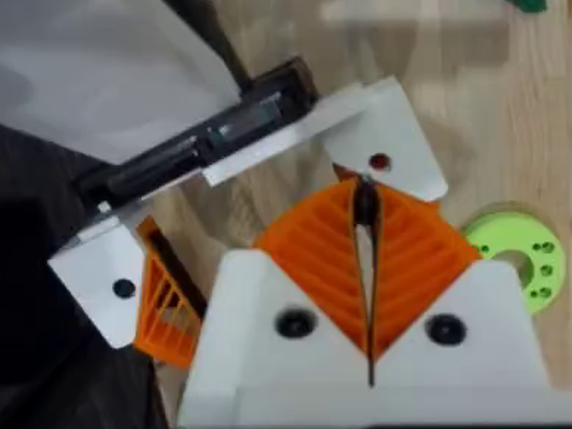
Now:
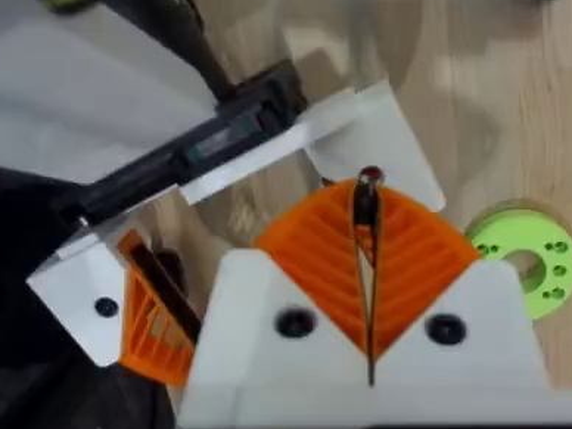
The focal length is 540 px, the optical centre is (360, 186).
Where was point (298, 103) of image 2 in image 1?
[313, 93]
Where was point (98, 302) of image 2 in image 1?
[116, 284]
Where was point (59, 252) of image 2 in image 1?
[80, 235]
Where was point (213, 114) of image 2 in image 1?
[237, 99]
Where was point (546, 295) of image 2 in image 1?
[534, 295]
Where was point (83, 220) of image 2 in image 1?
[103, 205]
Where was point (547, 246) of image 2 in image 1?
[535, 247]
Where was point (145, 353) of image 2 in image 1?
[157, 337]
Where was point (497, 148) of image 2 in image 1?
[487, 152]
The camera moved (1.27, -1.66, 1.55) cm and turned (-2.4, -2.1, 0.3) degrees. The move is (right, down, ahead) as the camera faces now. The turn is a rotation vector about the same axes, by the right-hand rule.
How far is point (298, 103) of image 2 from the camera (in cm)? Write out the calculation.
Match in image 1: (313, 93)
Lens distortion: small
Without the rotation = (313, 93) rotated by (2.4, 2.1, -0.3) degrees = (332, 70)
Shift in x = 332 - 298 = 34 px
Pixels from centre = 332 - 360 = -28 px
Depth = (focal length * move right - pixels from centre * move ahead) / shift = (540 * 1.27 - (-28) * 1.55) / 34 = (685.8 - (-43.4)) / 34 = 729.2 / 34 = 21.4 cm
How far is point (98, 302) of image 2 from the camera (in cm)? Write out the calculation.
Match in image 1: (116, 284)
Lens distortion: small
Without the rotation = (116, 284) rotated by (2.4, 2.1, -0.3) degrees = (141, 261)
Shift in x = 141 - 98 = 43 px
Pixels from centre = 141 - 360 = -219 px
Depth = (focal length * move right - pixels from centre * move ahead) / shift = (540 * 1.27 - (-219) * 1.55) / 43 = (685.8 - (-339.45)) / 43 = 1025.25 / 43 = 23.8 cm
